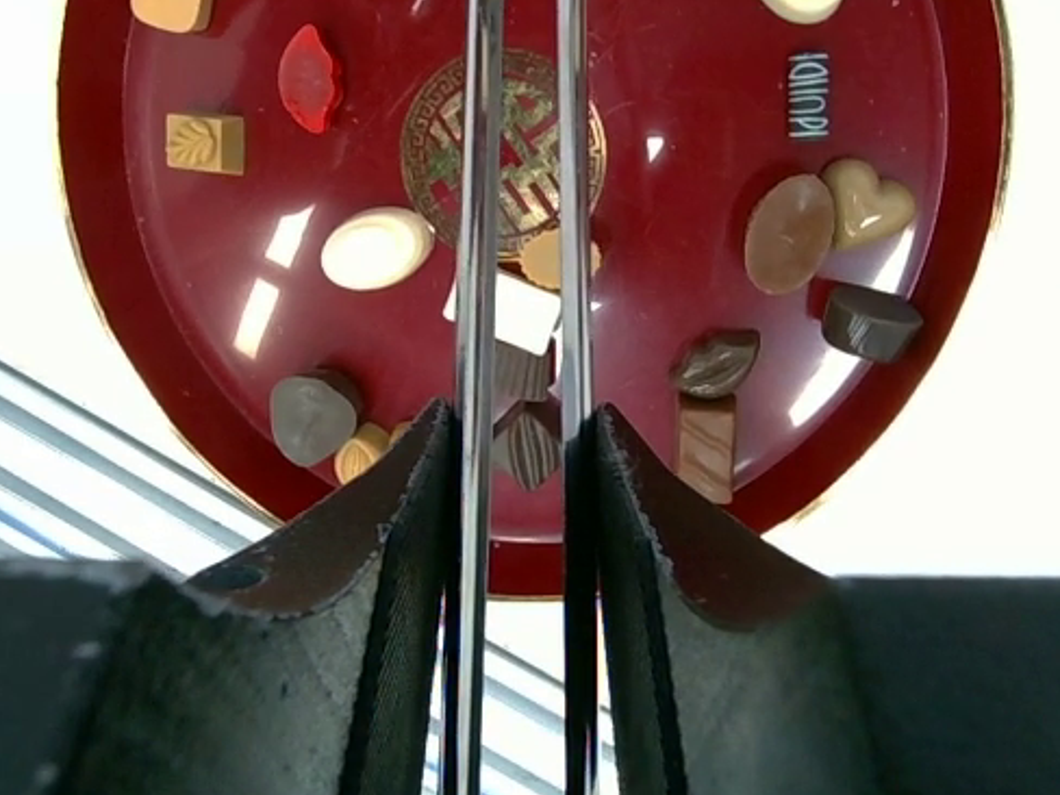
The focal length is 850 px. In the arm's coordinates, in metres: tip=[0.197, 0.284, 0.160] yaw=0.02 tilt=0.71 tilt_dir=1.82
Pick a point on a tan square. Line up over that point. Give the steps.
Tan square: at (203, 144)
Spot straight below the gripper: (608, 295)
Error right in the image ≈ -0.135 m
Error up in the image ≈ 0.049 m
Image right, in the arm's axes = (cos(yaw), sin(yaw)) = (cos(0.02), sin(0.02)) = (1.000, 0.020)
Image up, in the arm's axes = (-sin(yaw), cos(yaw)) = (-0.020, 1.000)
Move = error right × image right + error up × image up = -0.135 × (1.000, 0.020) + 0.049 × (-0.020, 1.000) = (-0.136, 0.046) m
Target = tip + move = (0.197, 0.284) + (-0.136, 0.046) = (0.061, 0.330) m
Distance to move = √((-0.136)² + 0.046²) = 0.144 m
Already lined up (within 0.02 m)? 0.144 ≥ 0.02, so no
